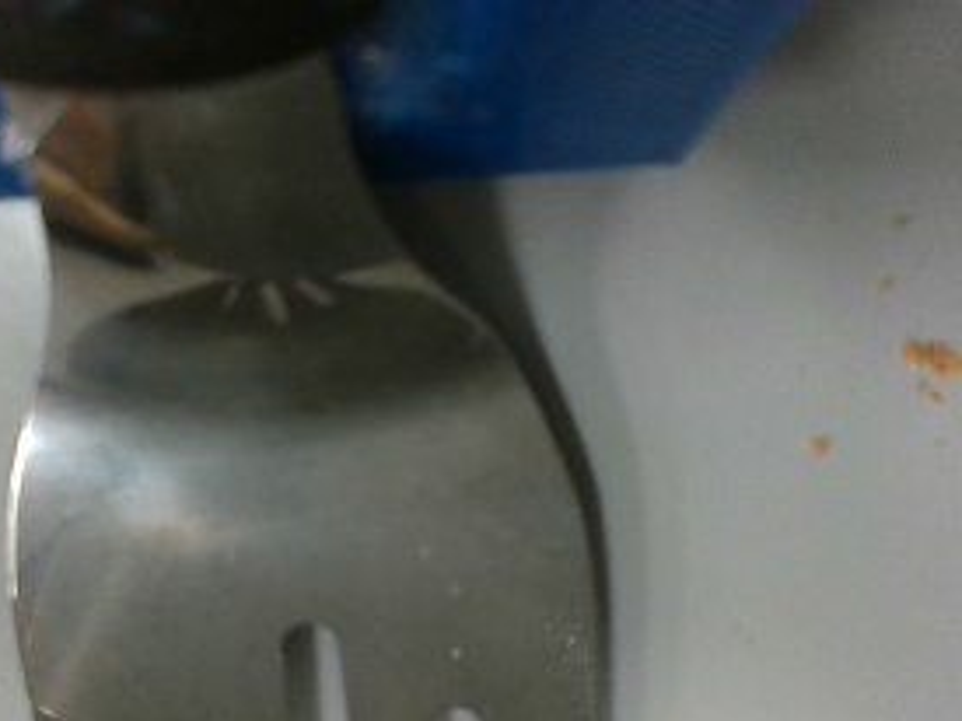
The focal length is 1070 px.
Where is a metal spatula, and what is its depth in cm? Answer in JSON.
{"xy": [281, 442], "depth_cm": 7.5}
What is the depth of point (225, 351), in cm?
7.2
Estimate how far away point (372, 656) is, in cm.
8.1
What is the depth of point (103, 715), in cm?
8.1
